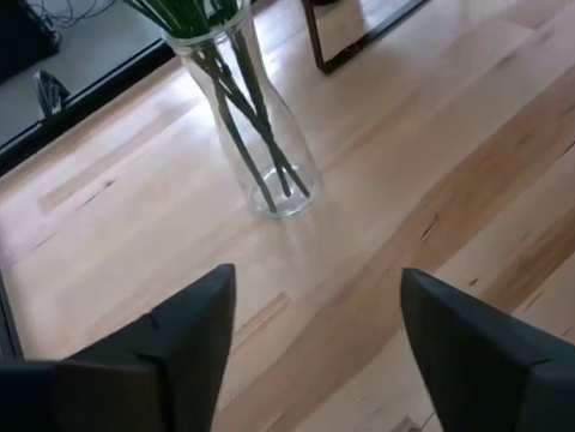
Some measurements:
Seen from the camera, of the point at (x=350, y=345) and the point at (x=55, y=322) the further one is the point at (x=55, y=322).
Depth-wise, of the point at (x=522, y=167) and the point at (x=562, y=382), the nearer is the point at (x=562, y=382).
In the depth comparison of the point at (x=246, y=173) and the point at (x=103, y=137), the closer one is the point at (x=246, y=173).
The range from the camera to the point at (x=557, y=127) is 266 millimeters.
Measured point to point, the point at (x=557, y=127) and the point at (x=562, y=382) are 274 millimeters apart.
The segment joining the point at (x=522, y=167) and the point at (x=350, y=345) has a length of 164 millimeters.
